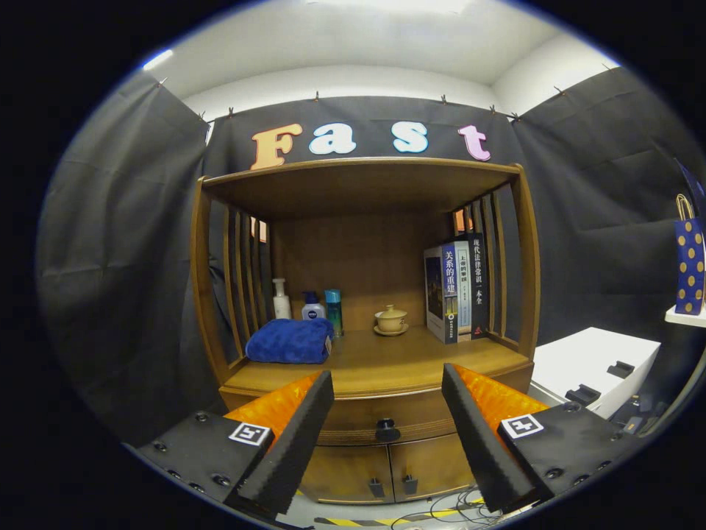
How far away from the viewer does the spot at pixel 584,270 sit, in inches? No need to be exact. 33 in
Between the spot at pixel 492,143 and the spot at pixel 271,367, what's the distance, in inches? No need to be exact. 70 in
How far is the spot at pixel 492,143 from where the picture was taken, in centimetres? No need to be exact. 121 cm
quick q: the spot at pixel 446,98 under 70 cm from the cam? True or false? False
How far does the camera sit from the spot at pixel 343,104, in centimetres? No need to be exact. 123 cm
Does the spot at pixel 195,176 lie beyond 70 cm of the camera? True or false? True
